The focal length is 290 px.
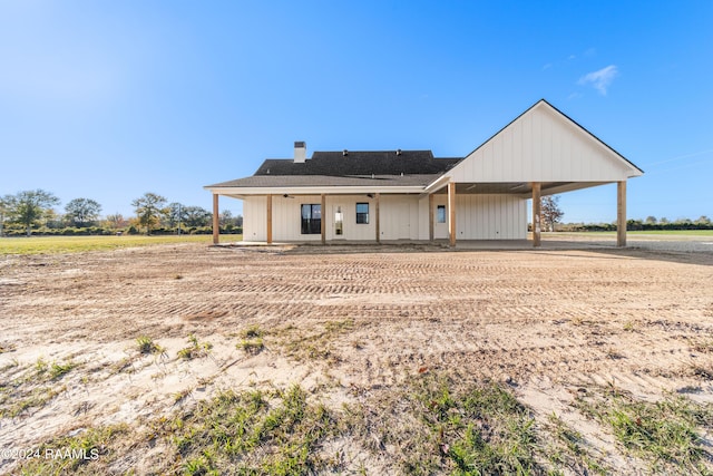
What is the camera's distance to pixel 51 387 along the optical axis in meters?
2.27

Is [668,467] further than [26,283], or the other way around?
[26,283]

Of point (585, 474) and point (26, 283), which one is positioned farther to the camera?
point (26, 283)

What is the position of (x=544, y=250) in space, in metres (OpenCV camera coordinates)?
(7.82, 0.51, 11.90)

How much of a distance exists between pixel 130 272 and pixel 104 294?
8.18 ft

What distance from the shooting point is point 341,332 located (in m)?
3.25

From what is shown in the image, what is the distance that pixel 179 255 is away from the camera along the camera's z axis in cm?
1081

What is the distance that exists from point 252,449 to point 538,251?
41.7ft

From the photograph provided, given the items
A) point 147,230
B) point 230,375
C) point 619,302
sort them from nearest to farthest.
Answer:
point 230,375, point 619,302, point 147,230

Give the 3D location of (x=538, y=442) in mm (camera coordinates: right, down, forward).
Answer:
(1063, 1190, 1667)

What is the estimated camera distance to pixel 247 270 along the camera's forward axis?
24.6ft

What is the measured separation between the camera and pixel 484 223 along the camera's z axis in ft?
59.3

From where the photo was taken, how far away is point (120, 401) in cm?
210

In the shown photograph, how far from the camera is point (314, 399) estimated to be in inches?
81.5

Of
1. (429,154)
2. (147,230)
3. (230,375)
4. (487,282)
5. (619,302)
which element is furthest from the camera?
(147,230)

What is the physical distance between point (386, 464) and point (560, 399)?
141 cm

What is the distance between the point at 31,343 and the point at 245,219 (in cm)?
1549

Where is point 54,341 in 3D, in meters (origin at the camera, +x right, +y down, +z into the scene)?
(-3.25, 1.11, 3.07)

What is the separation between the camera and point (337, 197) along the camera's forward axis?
698 inches

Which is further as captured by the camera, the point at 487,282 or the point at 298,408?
the point at 487,282

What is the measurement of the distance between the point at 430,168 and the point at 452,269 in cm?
1519

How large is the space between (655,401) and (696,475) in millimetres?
683

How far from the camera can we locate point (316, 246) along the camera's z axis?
14125 mm
